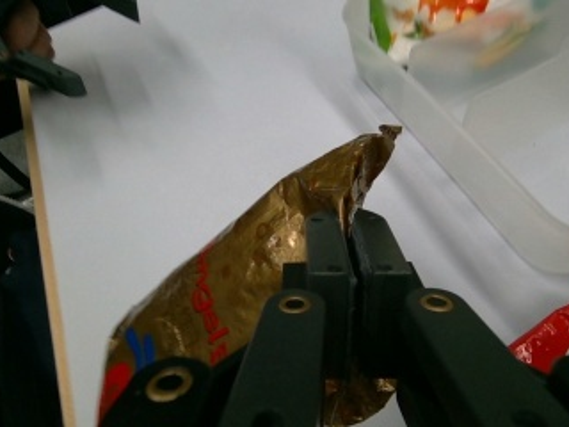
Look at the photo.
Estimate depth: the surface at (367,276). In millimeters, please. 79 millimeters.
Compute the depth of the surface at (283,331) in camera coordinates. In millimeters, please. 62 millimeters.
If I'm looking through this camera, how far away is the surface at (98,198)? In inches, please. 11.5 inches.
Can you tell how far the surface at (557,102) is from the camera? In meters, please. 0.211 meters.
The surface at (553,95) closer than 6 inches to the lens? No.
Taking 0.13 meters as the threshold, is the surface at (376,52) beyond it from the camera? Yes.
